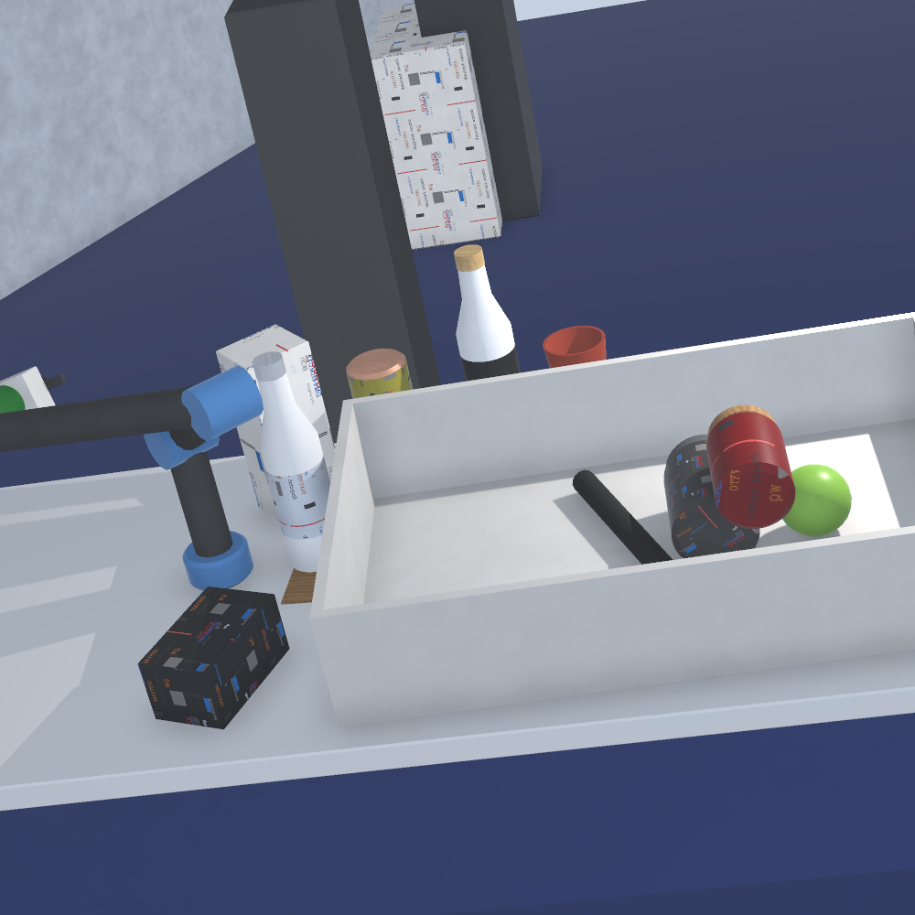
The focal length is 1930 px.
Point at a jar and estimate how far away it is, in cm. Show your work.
Pixel: (749, 468)
Endpoints: (711, 473), (787, 460)
Span in pixels = sqrt((787 - 711)^2 + (473 - 460)^2) = 77 px
Actual span: about 6.8 cm
Depth = focal length * actual span / span in pixels = 1930 * 6.8 / 77 = 170.4 cm
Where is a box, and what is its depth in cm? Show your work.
Pixel: (214, 657)
Endpoints: (160, 719), (272, 594)
Span in pixels = sqrt((272 - 160)^2 + (719 - 594)^2) = 168 px
Actual span: about 15.5 cm
Depth = focal length * actual span / span in pixels = 1930 * 15.5 / 168 = 178.1 cm
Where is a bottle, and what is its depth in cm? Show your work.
Pixel: (292, 464)
Endpoints: (264, 468), (322, 453)
Span in pixels = sqrt((322 - 264)^2 + (468 - 453)^2) = 60 px
Actual span: about 5.9 cm
Depth = focal length * actual span / span in pixels = 1930 * 5.9 / 60 = 189.8 cm
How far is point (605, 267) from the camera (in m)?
4.468
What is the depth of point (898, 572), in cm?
163.2
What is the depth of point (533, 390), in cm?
199.2
